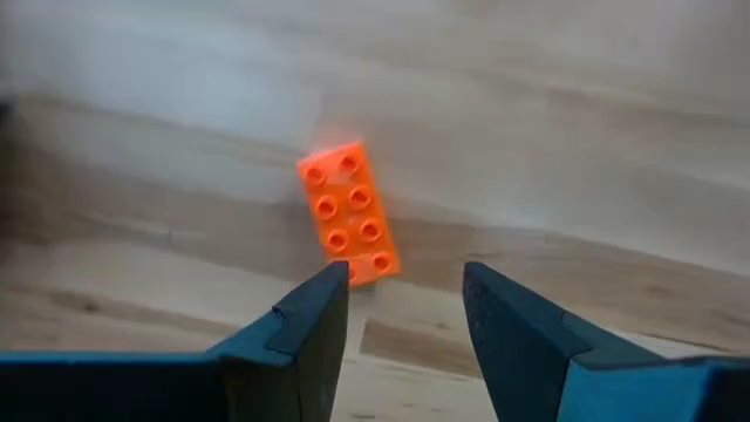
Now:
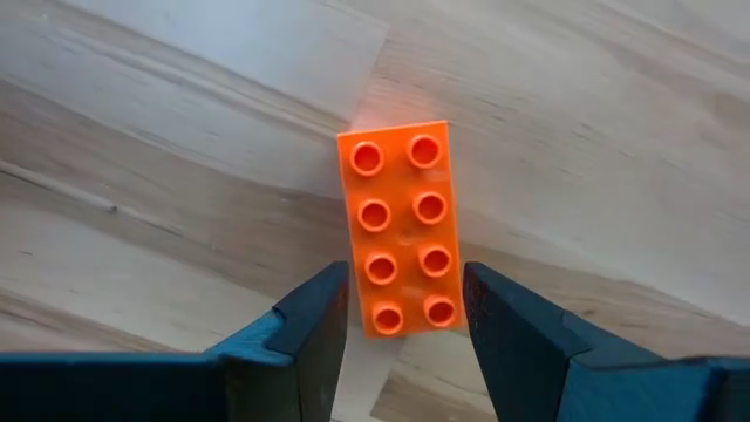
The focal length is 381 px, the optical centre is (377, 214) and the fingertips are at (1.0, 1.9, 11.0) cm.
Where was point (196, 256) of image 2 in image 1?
[214, 254]
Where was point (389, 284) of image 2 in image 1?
[343, 250]
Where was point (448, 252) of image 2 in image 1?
[377, 224]
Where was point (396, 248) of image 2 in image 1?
[344, 227]
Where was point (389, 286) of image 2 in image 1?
[344, 252]
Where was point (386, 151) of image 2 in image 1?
[326, 167]
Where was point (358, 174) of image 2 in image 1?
[312, 184]
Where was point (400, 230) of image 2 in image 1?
[343, 215]
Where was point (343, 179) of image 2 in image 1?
[305, 189]
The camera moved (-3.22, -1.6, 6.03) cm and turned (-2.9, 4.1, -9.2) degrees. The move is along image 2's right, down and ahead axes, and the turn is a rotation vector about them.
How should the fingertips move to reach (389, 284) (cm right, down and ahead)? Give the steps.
Same point in image 1: (343, 250)
Lens distortion: small
With the camera's turn undone = (343, 250) rotated by (2.9, -4.1, 9.2) degrees = (312, 223)
Disparity in x = 312 - 389 = -77 px
Pixels from centre = 312 - 377 = -65 px
Depth = (focal length * move right - pixels from centre * move ahead) / disparity = (381 * (-3.22) - (-65) * 6.03) / (-77) = (-1226.82 - (-391.95)) / (-77) = -834.87 / (-77) = 10.8 cm
Right of the camera = (x - centre x) * depth / focal length = (389 - 377) * 10.8 / 381 = 0.3 cm
Down from the camera = (y - centre y) * depth / focal length = (284 - 214) * 10.8 / 381 = 2.0 cm
From the fingertips = (right, down, depth) - fingertips = (0.3, 2.0, 10.8) - (1.0, 1.9, 11.0) = (-0.7, 0.1, -0.2) cm
Between the fingers? yes
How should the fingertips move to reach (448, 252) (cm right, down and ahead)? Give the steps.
Same point in image 1: (377, 224)
Lens distortion: small
With the camera's turn undone = (377, 224) rotated by (2.9, -4.1, 9.2) degrees = (350, 202)
Disparity in x = 350 - 448 = -98 px
Pixels from centre = 350 - 377 = -27 px
Depth = (focal length * move right - pixels from centre * move ahead) / disparity = (381 * (-3.22) - (-27) * 6.03) / (-98) = (-1226.82 - (-162.81)) / (-98) = -1064.01 / (-98) = 10.9 cm
Right of the camera = (x - centre x) * depth / focal length = (448 - 377) * 10.9 / 381 = 2.0 cm
Down from the camera = (y - centre y) * depth / focal length = (252 - 214) * 10.9 / 381 = 1.1 cm
From the fingertips = (right, down, depth) - fingertips = (2.0, 1.1, 10.9) - (1.0, 1.9, 11.0) = (1.0, -0.8, -0.1) cm
Between the fingers? yes
